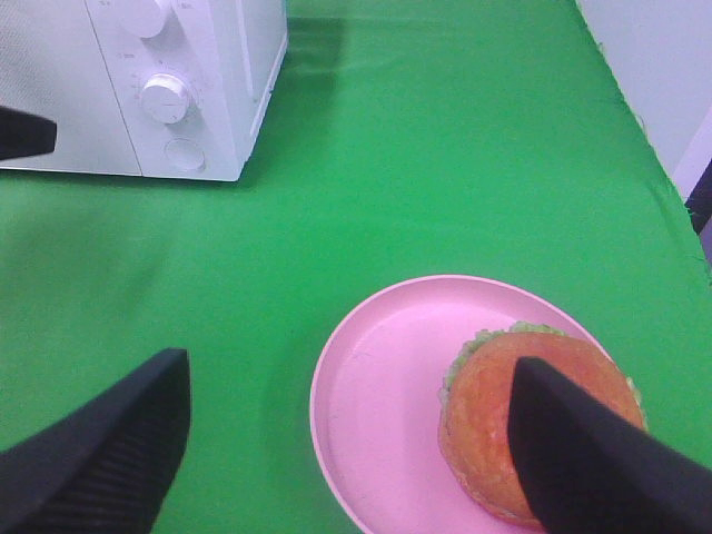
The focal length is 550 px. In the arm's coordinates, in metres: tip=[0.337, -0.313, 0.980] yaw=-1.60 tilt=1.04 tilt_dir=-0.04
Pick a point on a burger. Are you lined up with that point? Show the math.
Burger: pixel (490, 413)
Where the gripper would land, going straight down: below the image
Gap right in the image ≈ 0.072 m
Gap up in the image ≈ 0.057 m
Image right, in the arm's axes = (cos(yaw), sin(yaw)) = (cos(-1.60), sin(-1.60)) = (-0.029, -1.000)
Image up, in the arm's axes = (-sin(yaw), cos(yaw)) = (1.000, -0.029)
Move = gap right * image right + gap up * image up = 0.072 * (-0.029, -1.000) + 0.057 * (1.000, -0.029) = (0.055, -0.074) m
Target = tip + move = (0.337, -0.313) + (0.055, -0.074) = (0.392, -0.387) m
Distance to move = sqrt(0.055^2 + (-0.074)^2) = 0.092 m
Lined up (within 0.02 m)? 0.092 >= 0.02, so no
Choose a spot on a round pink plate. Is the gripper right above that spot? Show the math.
Round pink plate: pixel (373, 383)
Where the gripper would land, going straight down: below the image
Gap right in the image ≈ 0.021 m
Gap up in the image ≈ 0.111 m
Image right, in the arm's axes = (cos(yaw), sin(yaw)) = (cos(-1.60), sin(-1.60)) = (-0.029, -1.000)
Image up, in the arm's axes = (-sin(yaw), cos(yaw)) = (1.000, -0.029)
Move = gap right * image right + gap up * image up = 0.021 * (-0.029, -1.000) + 0.111 * (1.000, -0.029) = (0.110, -0.024) m
Target = tip + move = (0.337, -0.313) + (0.110, -0.024) = (0.447, -0.337) m
Distance to move = sqrt(0.110^2 + (-0.024)^2) = 0.113 m
Lined up (within 0.02 m)? 0.113 >= 0.02, so no
